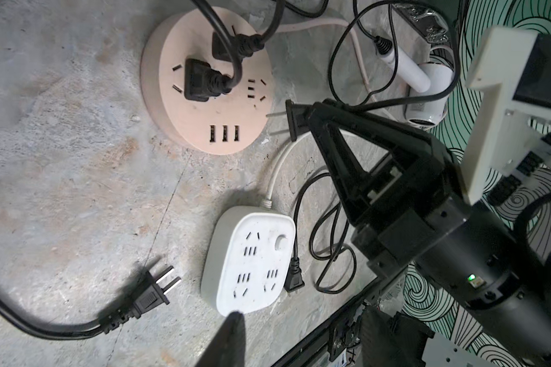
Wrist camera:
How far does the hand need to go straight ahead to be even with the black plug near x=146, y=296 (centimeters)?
9.0 cm ahead.

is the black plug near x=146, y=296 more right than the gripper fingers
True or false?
false

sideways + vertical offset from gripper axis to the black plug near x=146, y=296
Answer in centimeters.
It's 12.2 cm left and 10.0 cm down.

